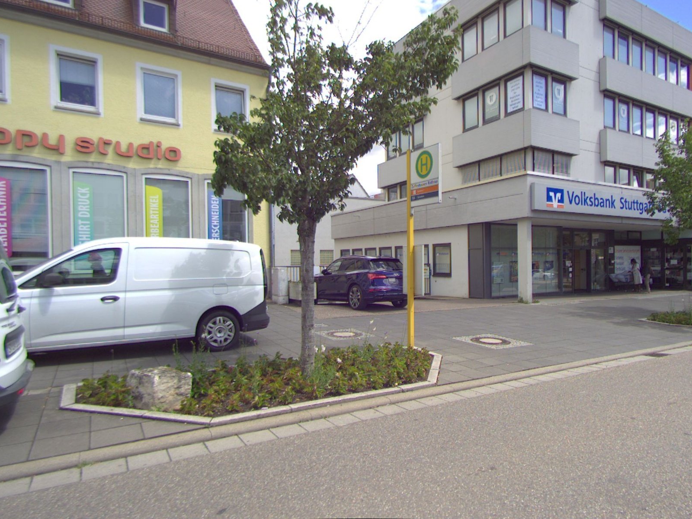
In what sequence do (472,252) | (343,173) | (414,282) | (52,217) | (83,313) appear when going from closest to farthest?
(343,173)
(83,313)
(414,282)
(52,217)
(472,252)

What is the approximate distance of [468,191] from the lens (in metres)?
16.9

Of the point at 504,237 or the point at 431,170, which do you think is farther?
the point at 504,237

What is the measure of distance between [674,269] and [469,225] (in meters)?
16.9

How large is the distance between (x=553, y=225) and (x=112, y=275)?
17.8 metres

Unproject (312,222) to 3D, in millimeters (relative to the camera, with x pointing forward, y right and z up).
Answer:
(5604, -436, 471)

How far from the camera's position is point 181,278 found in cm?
685

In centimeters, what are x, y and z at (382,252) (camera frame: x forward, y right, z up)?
(2341, 202, 38)

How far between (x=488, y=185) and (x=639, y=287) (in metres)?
10.6

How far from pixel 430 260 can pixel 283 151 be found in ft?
49.2

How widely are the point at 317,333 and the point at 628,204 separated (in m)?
15.9

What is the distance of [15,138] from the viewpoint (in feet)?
37.5

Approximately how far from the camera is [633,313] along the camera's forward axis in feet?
40.1

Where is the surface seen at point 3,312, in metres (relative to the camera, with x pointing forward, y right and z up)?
(3.93, -3.03, -0.46)

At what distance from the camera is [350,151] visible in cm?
564

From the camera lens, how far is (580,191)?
15912 mm

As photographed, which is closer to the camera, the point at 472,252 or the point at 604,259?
the point at 472,252

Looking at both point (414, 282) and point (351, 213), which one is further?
point (351, 213)

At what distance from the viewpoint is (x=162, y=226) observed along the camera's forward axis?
43.8 feet

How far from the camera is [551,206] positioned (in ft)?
49.5

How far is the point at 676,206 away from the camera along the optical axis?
11.2 metres

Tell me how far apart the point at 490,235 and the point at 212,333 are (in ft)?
43.1

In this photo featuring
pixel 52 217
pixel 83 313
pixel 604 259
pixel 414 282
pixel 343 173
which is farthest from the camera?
pixel 604 259
